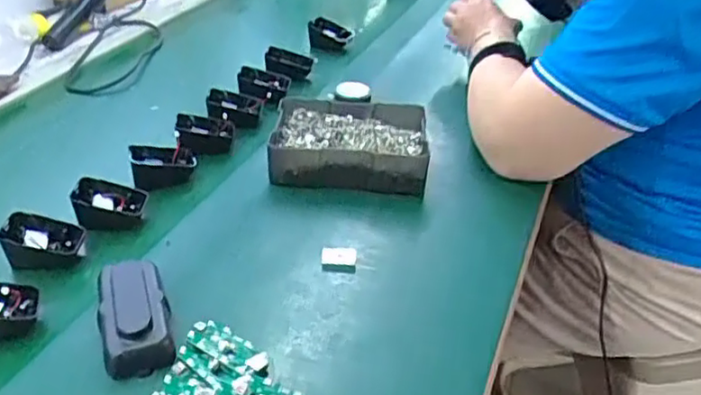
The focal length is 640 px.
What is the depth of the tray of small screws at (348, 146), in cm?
68.4
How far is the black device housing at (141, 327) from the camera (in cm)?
48.1
